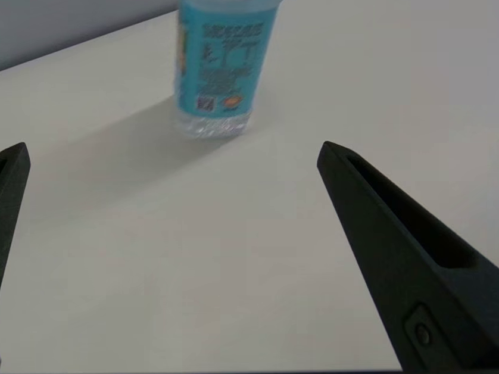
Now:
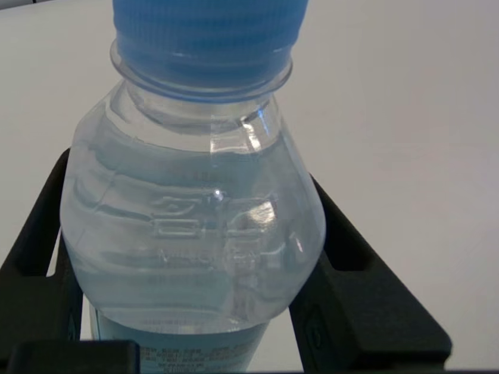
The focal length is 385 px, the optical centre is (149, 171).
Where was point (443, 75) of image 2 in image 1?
[453, 124]
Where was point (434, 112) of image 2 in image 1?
[452, 179]
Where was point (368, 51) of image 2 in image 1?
[365, 100]
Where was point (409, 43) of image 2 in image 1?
[408, 83]
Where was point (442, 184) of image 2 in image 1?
hidden
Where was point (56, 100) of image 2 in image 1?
hidden
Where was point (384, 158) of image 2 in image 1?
hidden
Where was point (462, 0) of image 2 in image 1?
[452, 16]
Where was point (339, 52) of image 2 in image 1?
[332, 105]
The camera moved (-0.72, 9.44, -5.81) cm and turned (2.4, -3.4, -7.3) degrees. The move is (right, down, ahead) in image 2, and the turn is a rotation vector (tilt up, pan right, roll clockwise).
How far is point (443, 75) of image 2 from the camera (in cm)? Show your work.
Match in image 1: (453, 124)
Lens distortion: small
Corrected for the turn = (453, 124) rotated by (-2.4, 3.4, 7.3) degrees = (494, 181)
Shift in y = 181 − 75 = 106 px
Pixels from centre = 181 − 171 = 10 px
Depth = (focal length × move down − pixels from centre × move ahead) / shift = (385 × 9.44 − 10 × (-5.81)) / 106 = (3634.4 − (-58.1)) / 106 = 3692.5 / 106 = 34.8 cm
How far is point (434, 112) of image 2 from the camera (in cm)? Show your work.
Match in image 1: (452, 179)
Lens distortion: small
Corrected for the turn = (452, 179) rotated by (-2.4, 3.4, 7.3) degrees = (487, 238)
Shift in y = 238 − 112 = 126 px
Pixels from centre = 238 − 171 = 67 px
Depth = (focal length × move down − pixels from centre × move ahead) / shift = (385 × 9.44 − 67 × (-5.81)) / 126 = (3634.4 − (-389.27)) / 126 = 4023.67 / 126 = 31.9 cm
